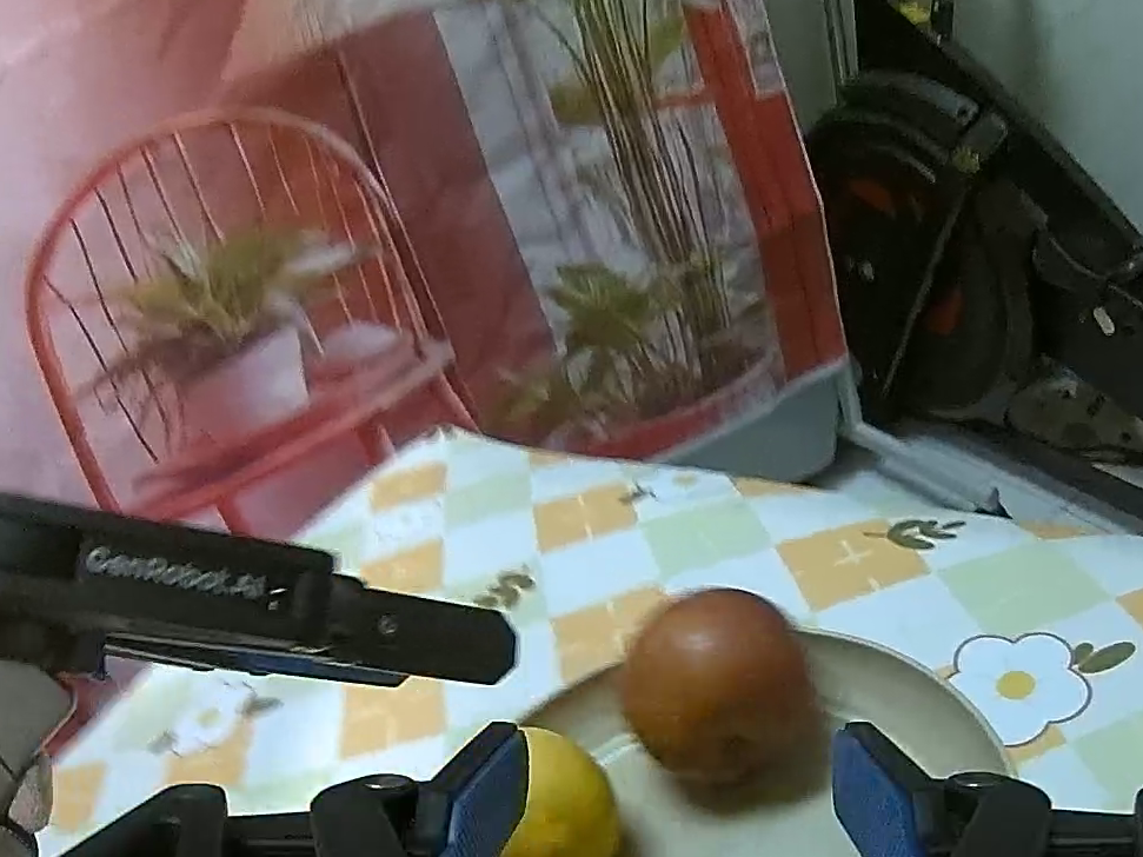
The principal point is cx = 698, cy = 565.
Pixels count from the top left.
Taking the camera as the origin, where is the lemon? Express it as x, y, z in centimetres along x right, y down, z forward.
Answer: (-3.2, 9.2, 24.5)
